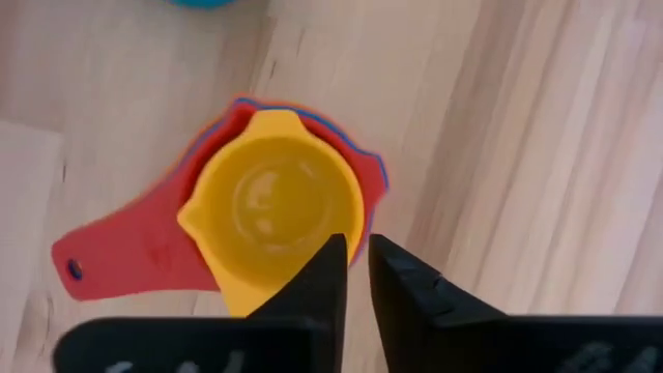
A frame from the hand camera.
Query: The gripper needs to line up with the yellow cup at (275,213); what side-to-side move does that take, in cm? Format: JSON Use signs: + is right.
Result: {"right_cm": -3.4}
